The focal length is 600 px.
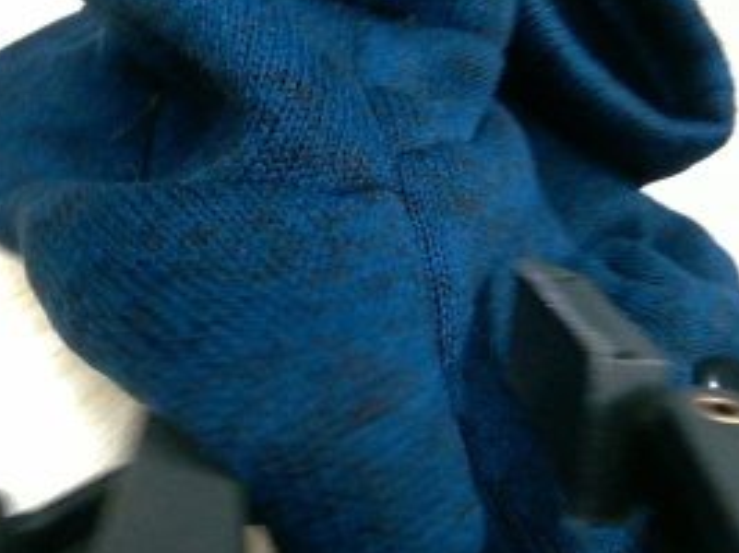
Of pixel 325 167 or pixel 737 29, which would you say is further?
pixel 737 29

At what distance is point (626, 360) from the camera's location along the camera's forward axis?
74 mm

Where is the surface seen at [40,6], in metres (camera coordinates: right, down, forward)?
(-0.103, -0.084, 0.185)

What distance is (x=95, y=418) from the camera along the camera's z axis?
0.134 metres

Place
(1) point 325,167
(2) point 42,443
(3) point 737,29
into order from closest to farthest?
(1) point 325,167, (2) point 42,443, (3) point 737,29

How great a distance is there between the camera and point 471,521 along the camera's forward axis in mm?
80

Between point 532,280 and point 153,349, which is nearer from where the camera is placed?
point 153,349

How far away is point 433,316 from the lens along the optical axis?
3.53 inches

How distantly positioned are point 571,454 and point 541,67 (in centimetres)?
10.6

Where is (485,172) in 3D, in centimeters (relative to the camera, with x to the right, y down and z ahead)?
(2.2, -1.9, 11.2)

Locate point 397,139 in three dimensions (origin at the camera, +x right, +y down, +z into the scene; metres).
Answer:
(0.004, -0.022, 0.095)

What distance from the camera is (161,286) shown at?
73 mm

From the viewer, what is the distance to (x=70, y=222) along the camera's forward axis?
0.074 meters

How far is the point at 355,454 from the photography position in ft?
0.241

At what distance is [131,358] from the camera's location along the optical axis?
0.072 meters

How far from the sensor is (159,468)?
0.065 m

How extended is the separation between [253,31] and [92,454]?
0.097 m

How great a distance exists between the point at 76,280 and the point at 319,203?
32mm

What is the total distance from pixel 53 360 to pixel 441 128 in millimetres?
101

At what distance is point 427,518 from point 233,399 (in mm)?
29

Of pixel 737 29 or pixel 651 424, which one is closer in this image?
pixel 651 424

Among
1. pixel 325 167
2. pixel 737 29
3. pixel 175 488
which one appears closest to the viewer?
pixel 175 488
